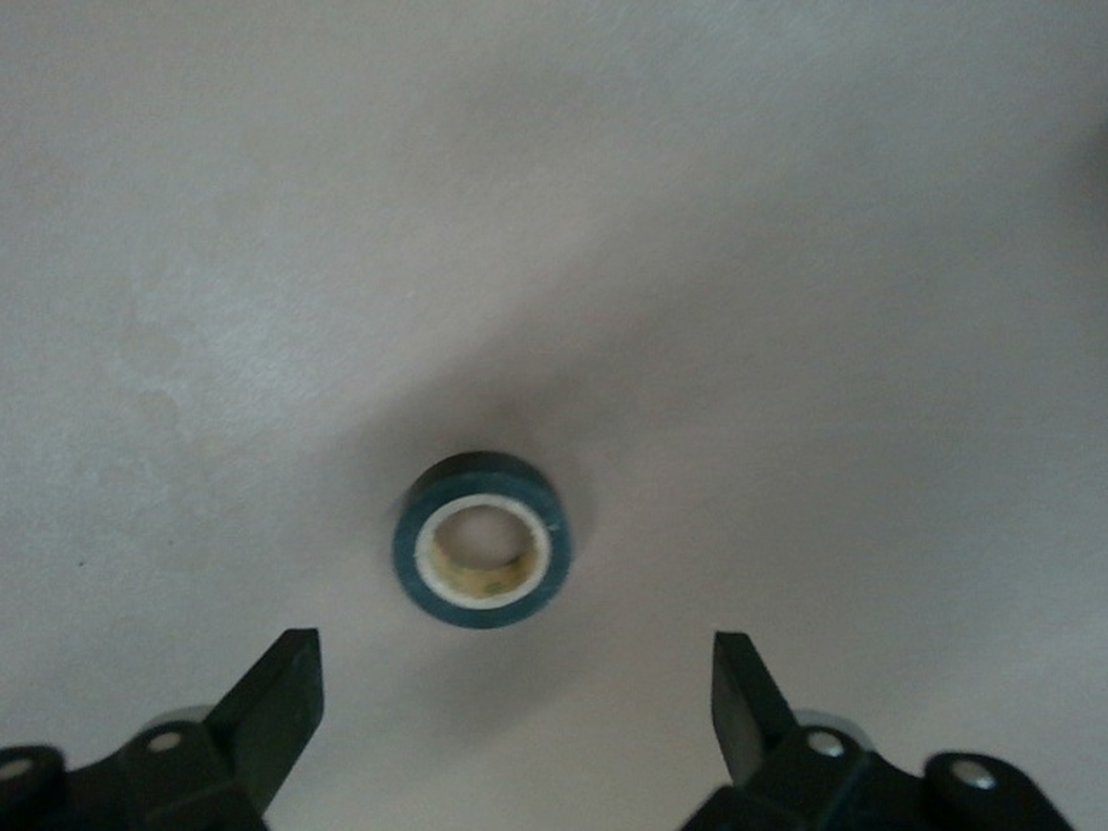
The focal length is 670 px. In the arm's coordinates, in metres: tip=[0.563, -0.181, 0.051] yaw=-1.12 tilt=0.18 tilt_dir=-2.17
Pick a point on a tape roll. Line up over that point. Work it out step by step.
Tape roll: pixel (482, 563)
Where the gripper would land: (513, 595)
Gap right in the image ~ -0.009 m
Gap up in the image ~ 0.003 m
Image right, in the arm's axes = (cos(yaw), sin(yaw)) = (cos(-1.12), sin(-1.12)) = (0.436, -0.900)
Image up, in the arm's axes = (-sin(yaw), cos(yaw)) = (0.900, 0.436)
Move = gap right * image right + gap up * image up = -0.009 * (0.436, -0.900) + 0.003 * (0.900, 0.436) = (-0.001, 0.009) m
Target = tip + move = (0.563, -0.181) + (-0.001, 0.009) = (0.562, -0.172) m
Length of the move = sqrt((-0.001)**2 + 0.009**2) = 0.009 m
Already lined up (within 0.02 m)? 0.009 < 0.02, so yes
